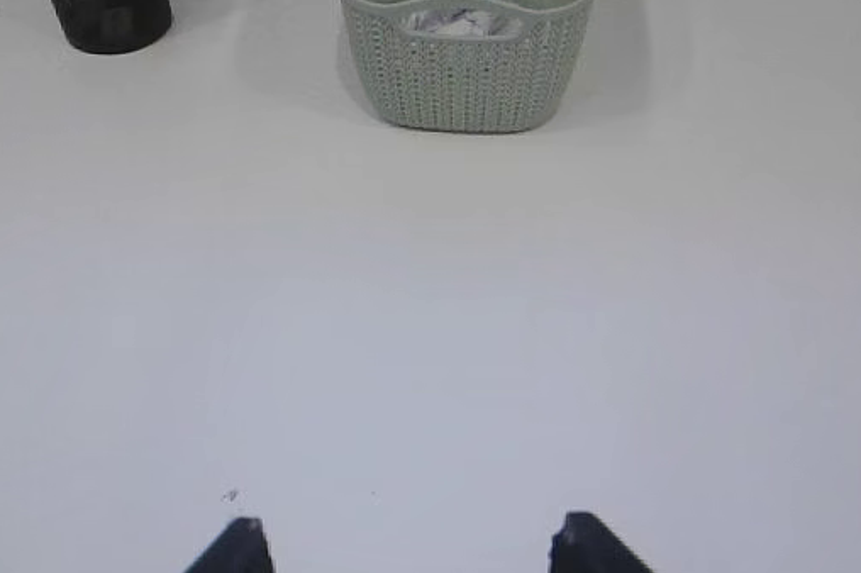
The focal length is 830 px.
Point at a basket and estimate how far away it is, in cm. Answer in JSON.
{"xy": [465, 66], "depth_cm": 48.6}
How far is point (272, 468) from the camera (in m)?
0.395
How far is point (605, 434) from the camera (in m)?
0.402
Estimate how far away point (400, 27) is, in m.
0.468
